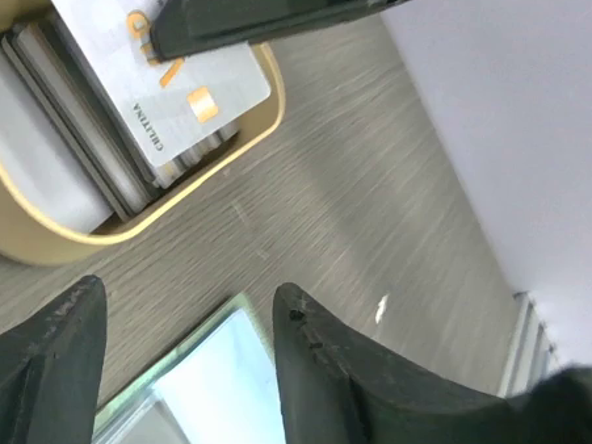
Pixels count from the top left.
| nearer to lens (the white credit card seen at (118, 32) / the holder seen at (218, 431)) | the white credit card |
